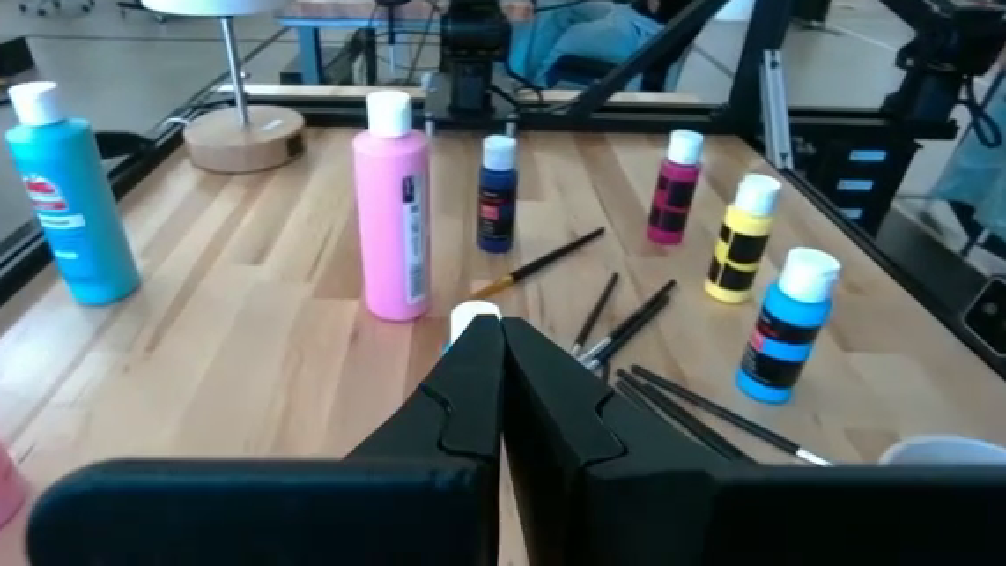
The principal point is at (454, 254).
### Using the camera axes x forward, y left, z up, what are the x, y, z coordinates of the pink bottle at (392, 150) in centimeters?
(35.7, 3.8, 6.4)

